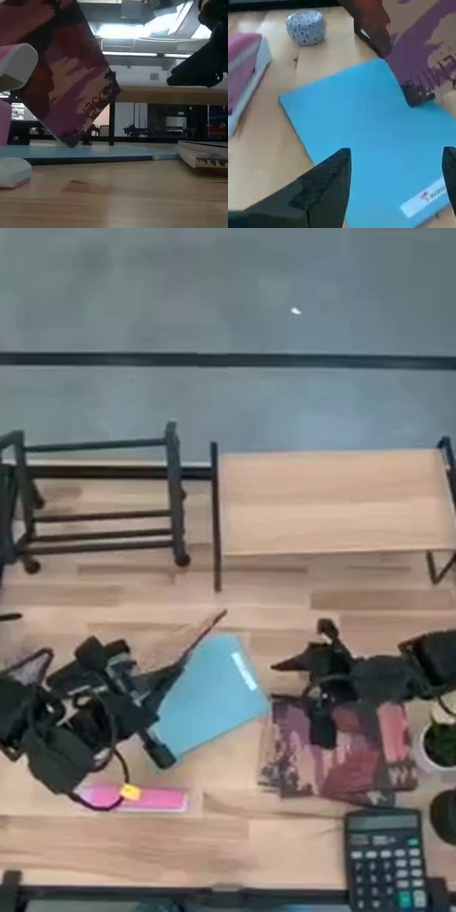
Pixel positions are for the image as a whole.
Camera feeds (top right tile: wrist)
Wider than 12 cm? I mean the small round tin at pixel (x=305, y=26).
no
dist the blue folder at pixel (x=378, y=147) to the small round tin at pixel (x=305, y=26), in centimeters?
24.0 cm
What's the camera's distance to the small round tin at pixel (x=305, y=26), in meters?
0.379 m
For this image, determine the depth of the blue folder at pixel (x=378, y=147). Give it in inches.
9.9 in
